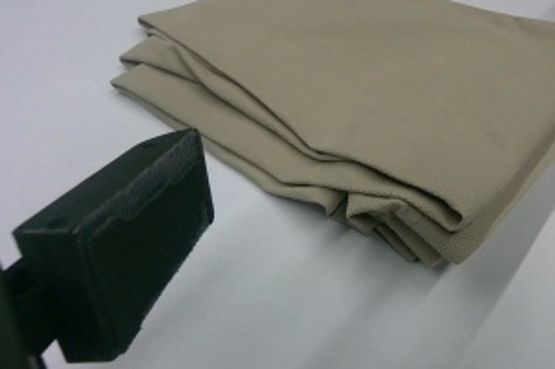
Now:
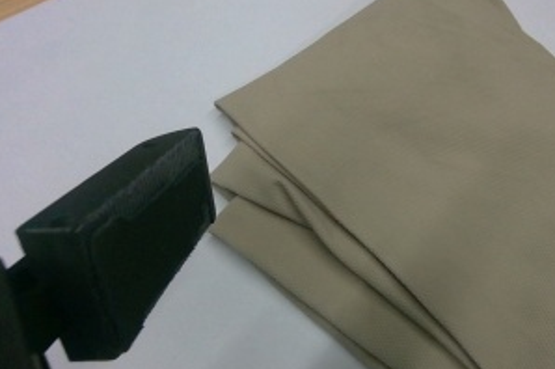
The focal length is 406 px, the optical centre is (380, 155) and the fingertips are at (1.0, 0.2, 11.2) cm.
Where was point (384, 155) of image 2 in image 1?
[265, 40]
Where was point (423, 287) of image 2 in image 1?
[278, 105]
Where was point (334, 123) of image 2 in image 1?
[231, 25]
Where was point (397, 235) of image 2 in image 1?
[264, 78]
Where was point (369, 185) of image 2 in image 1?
[249, 54]
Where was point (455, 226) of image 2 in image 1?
[313, 75]
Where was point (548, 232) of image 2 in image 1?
[384, 76]
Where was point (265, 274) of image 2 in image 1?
[151, 105]
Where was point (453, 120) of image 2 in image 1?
[324, 20]
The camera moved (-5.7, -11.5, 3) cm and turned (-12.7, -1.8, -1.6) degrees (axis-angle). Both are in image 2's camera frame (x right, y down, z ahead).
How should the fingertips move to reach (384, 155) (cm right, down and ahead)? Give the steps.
Match in image 1: (265, 40)
Lens distortion: small
Corrected for the turn = (265, 40) rotated by (12.7, 1.8, 1.6) degrees = (273, -67)
Parallax in y = -67 − 155 = -222 px
Pixels from centre = -67 − 155 = -222 px
Depth = (focal length × move down − pixels from centre × move ahead) ÷ parallax = (406 × (-11.5) − (-222) × 3) ÷ (-222) = (-4669 − (-666)) ÷ (-222) = -4003 ÷ (-222) = 18.0 cm
Right of the camera = (x − centre x) × depth ÷ focal length = (384 − 380) × 18.0 ÷ 406 = 0.2 cm
Down from the camera = (y − centre y) × depth ÷ focal length = (155 − 155) × 18.0 ÷ 406 = 0.0 cm
From the fingertips = (right, down, depth) − fingertips = (0.2, 0.0, 18.0) − (1.0, 0.2, 11.2) = (-0.8, -0.2, 6.8) cm
If I closed now, would that point be between the fingertips? no
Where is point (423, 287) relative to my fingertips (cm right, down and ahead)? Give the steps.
Match in image 1: (278, 105)
Lens distortion: small
Corrected for the turn = (278, 105) rotated by (12.7, 1.8, 1.6) degrees = (289, 7)
Parallax in y = 7 − 287 = -280 px
Pixels from centre = 7 − 155 = -148 px
Depth = (focal length × move down − pixels from centre × move ahead) ÷ parallax = (406 × (-11.5) − (-148) × 3) ÷ (-280) = (-4669 − (-444)) ÷ (-280) = -4225 ÷ (-280) = 15.1 cm
Right of the camera = (x − centre x) × depth ÷ focal length = (423 − 380) × 15.1 ÷ 406 = 1.6 cm
Down from the camera = (y − centre y) × depth ÷ focal length = (287 − 155) × 15.1 ÷ 406 = 4.9 cm
From the fingertips = (right, down, depth) − fingertips = (1.6, 4.9, 15.1) − (1.0, 0.2, 11.2) = (0.6, 4.7, 3.9) cm
If I closed now, would that point be between the fingertips? no
